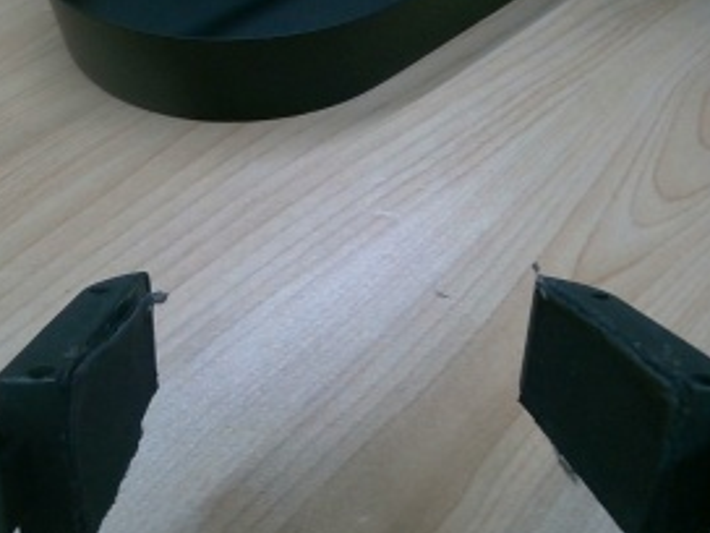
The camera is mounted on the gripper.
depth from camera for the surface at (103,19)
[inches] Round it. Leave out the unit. 7
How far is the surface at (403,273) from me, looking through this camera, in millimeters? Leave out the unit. 158
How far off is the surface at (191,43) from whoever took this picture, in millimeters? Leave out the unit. 167
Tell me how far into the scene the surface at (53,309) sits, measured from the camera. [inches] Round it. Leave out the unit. 6
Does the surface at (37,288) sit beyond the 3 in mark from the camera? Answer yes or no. yes
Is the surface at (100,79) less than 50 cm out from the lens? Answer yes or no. yes
